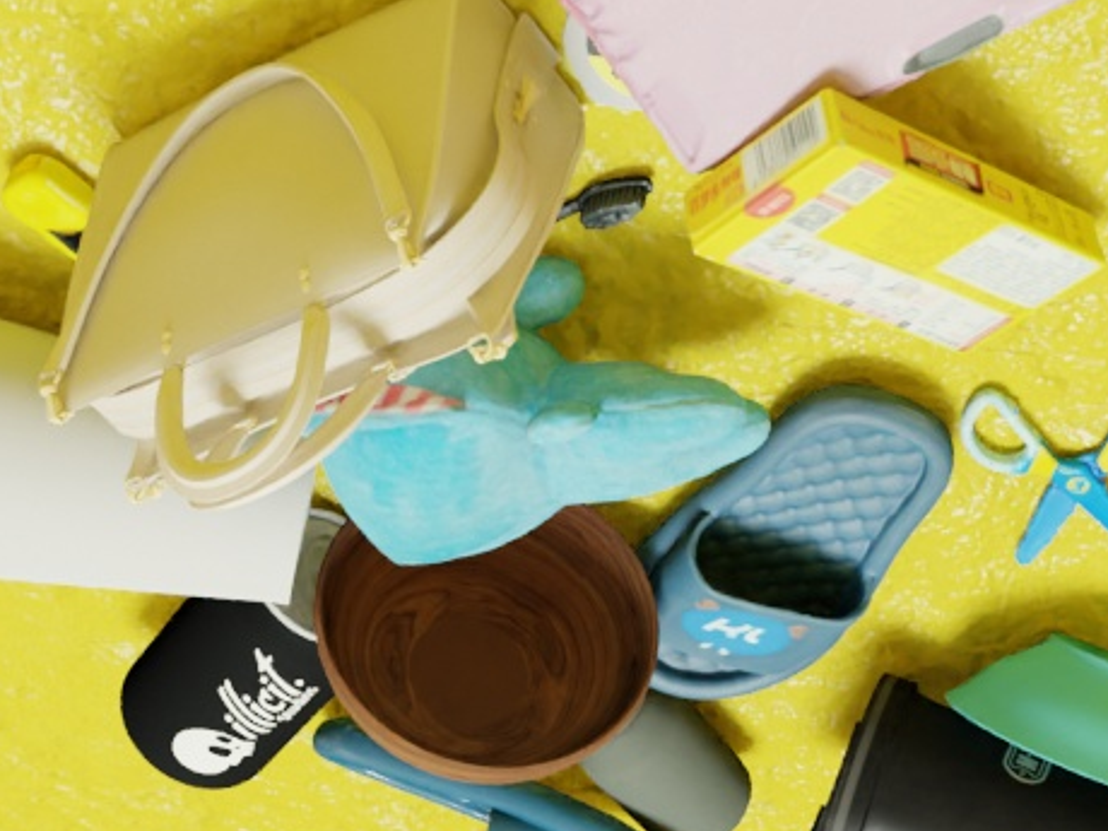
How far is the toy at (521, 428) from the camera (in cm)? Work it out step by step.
Edges: (325, 472), (769, 419)
Physical size parallel to the image plane ≈ 17.6 cm
Size in the image = √((769 − 325)² + (472 − 419)²) = 447 px
Focal length ≈ 2210 px
Distance = focal length × physical size / size in the image = 2210 × 17.6 / 447 = 87.0 cm
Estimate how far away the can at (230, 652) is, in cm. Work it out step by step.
Edges: (344, 523), (130, 739)
Physical size parallel to the image plane ≈ 14.1 cm
Size in the image = √((344 − 130)² + (739 − 523)²) = 304 px
Distance = focal length × physical size / size in the image = 2210 × 14.1 / 304 = 102.5 cm
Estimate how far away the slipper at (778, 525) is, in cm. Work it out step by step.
Edges: (653, 688), (937, 418)
Physical size parallel to the image plane ≈ 17.2 cm
Size in the image = √((937 − 653)² + (688 − 418)²) = 392 px
Distance = focal length × physical size / size in the image = 2210 × 17.2 / 392 = 97.0 cm
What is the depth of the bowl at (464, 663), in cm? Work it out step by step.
Edges: (316, 643), (657, 643)
Physical size parallel to the image plane ≈ 14.8 cm
Size in the image = 657 − 316 = 341 px
Distance = focal length × physical size / size in the image = 2210 × 14.8 / 341 = 95.9 cm
